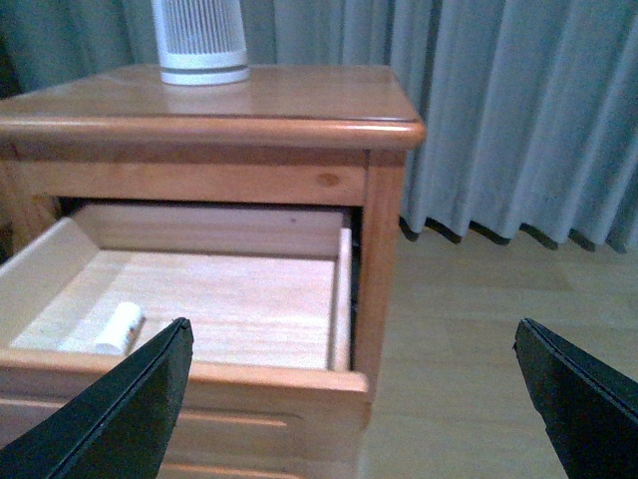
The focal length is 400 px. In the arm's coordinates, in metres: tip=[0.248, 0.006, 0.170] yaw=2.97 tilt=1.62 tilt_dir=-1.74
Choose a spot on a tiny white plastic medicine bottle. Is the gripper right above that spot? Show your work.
Tiny white plastic medicine bottle: at (121, 327)
Going straight down, the gripper lands: below the picture
Gap right in the picture ≈ -0.195 m
Gap up in the picture ≈ 0.206 m
Picture right, in the arm's axes = (cos(yaw), sin(yaw)) = (cos(2.97), sin(2.97)) = (-0.985, 0.171)
Picture up, in the arm's axes = (-sin(yaw), cos(yaw)) = (-0.171, -0.985)
Move = gap right × picture right + gap up × picture up = -0.195 × (-0.985, 0.171) + 0.206 × (-0.171, -0.985) = (0.157, -0.236) m
Target = tip + move = (0.248, 0.006) + (0.157, -0.236) = (0.405, -0.230) m
Distance to move = √(0.157² + (-0.236)²) = 0.283 m
Lined up (within 0.02 m)? 0.283 ≥ 0.02, so no
